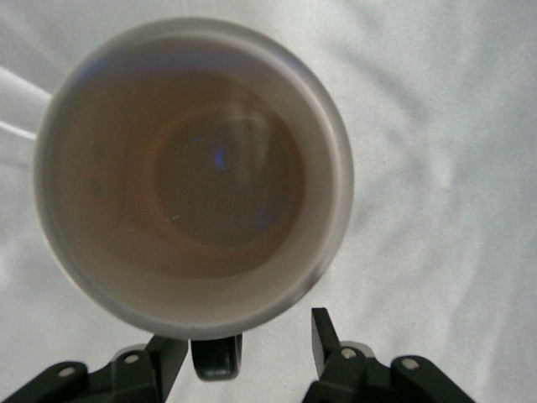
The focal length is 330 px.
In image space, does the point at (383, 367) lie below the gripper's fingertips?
Yes.
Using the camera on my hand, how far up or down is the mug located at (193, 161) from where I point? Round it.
Up: 8 centimetres.
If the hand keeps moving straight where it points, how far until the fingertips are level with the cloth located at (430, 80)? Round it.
4 centimetres.
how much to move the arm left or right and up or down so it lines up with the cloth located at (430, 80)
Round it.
Right: 10 centimetres, up: 13 centimetres.
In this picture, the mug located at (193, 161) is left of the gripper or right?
Left.
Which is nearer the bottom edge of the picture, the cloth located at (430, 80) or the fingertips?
The fingertips are nearer the bottom of the picture than the cloth located at (430, 80).
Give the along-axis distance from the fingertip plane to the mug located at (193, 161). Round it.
1 centimetre.
